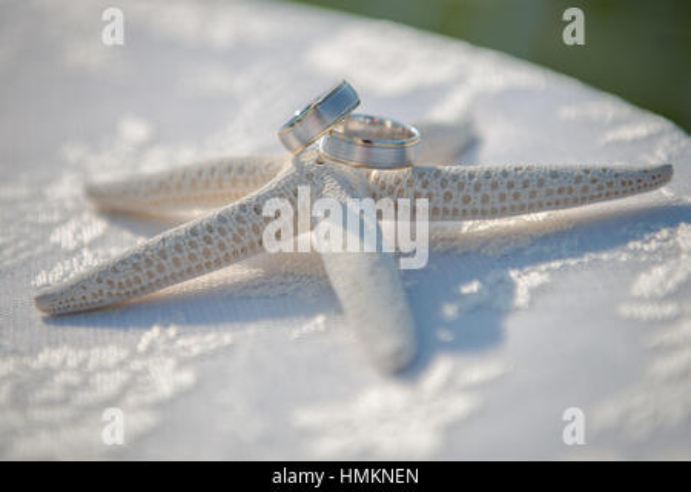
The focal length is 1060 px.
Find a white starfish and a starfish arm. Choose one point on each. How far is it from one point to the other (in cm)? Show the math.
White starfish: pixel (326, 180), depth ≈ 22.5 cm
Starfish arm: pixel (513, 186), depth ≈ 22.2 cm
Difference across the image ≈ 3.9 cm
Depth difference = 22.5 - 22.2 = 0.3 cm
Straight-line distance = sqrt(difference across the image^2 + depth difference^2) = sqrt(3.9^2 + 0.3^2) = 3.9 cm
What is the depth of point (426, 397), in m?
0.195
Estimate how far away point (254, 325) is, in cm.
21.6
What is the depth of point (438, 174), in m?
0.226
